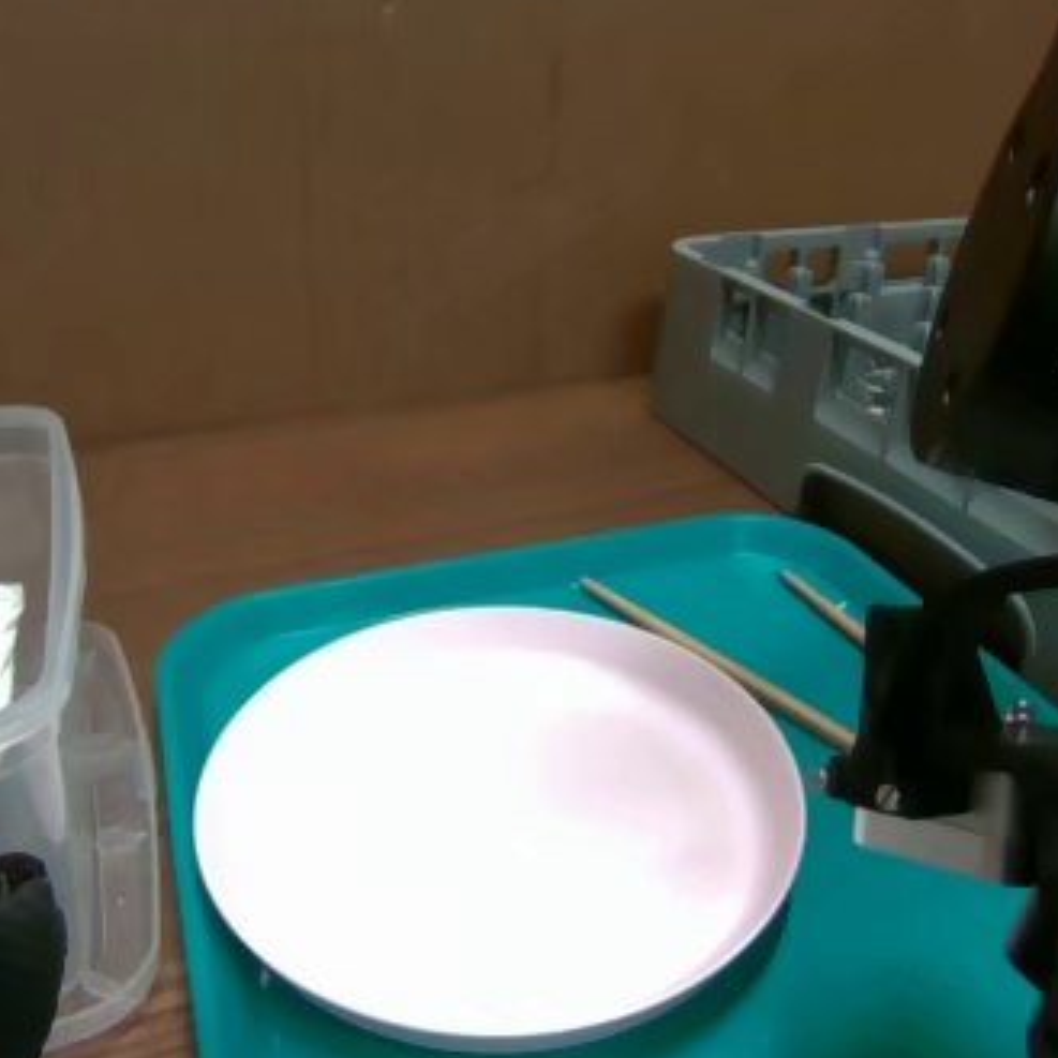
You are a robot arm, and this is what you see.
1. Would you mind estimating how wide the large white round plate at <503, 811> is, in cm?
18.0
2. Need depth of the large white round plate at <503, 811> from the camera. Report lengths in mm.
338
